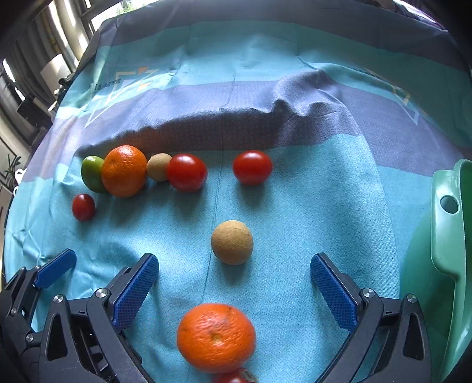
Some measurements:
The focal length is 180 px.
Q1. If the arm picks up the green fruit at 91,172 and sets it down on the tan fruit at 232,239, is its sideways motion in the image rightward?
a. yes b. no
A1. a

Q2. If I poke the left side of the green fruit at 91,172, as seen in the image, does it move closer to the tan fruit at 232,239?
a. yes b. no
A2. a

